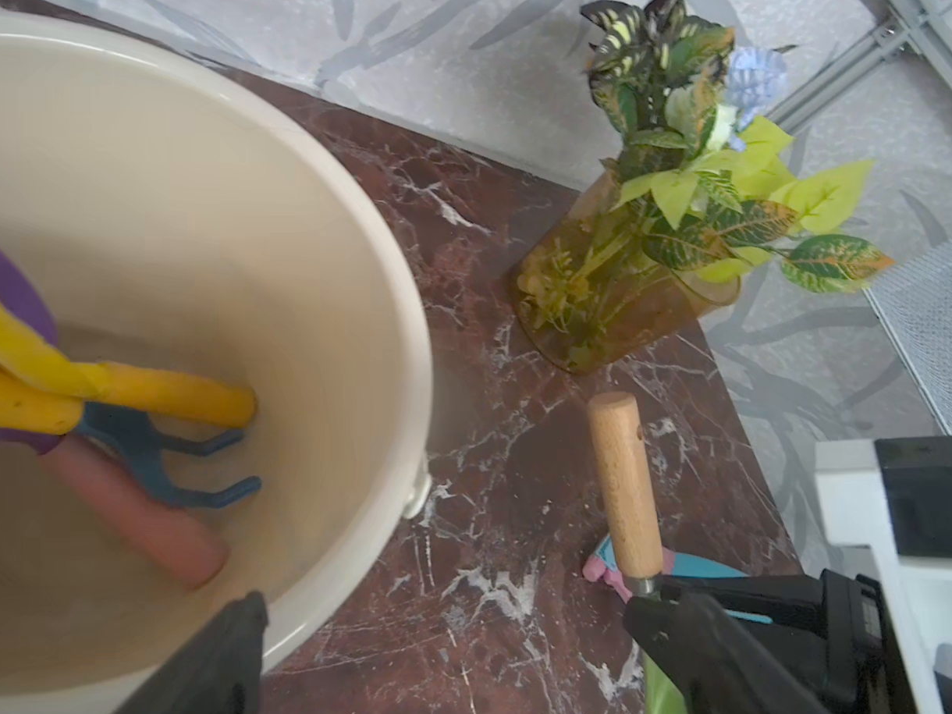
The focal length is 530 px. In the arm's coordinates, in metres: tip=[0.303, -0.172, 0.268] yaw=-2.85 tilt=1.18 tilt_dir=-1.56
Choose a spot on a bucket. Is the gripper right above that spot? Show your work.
Bucket: at (248, 243)
Where the gripper would land: (183, 694)
Offset right in the image ≈ -0.043 m (as if seen from straight overhead; perspective puts the point's pixel right of the landing spot)
Offset up in the image ≈ 0.174 m
Image right, in the arm's axes = (cos(yaw), sin(yaw)) = (cos(-2.85), sin(-2.85)) = (-0.958, -0.287)
Image up, in the arm's axes = (-sin(yaw), cos(yaw)) = (0.287, -0.958)
Move = offset right × image right + offset up × image up = -0.043 × (-0.958, -0.287) + 0.174 × (0.287, -0.958) = (0.091, -0.154) m
New position = tip + move = (0.303, -0.172) + (0.091, -0.154) = (0.394, -0.326) m
Distance to move = √(0.091² + (-0.154)²) = 0.179 m
Lined up (within 0.02 m)? 0.179 ≥ 0.02, so no
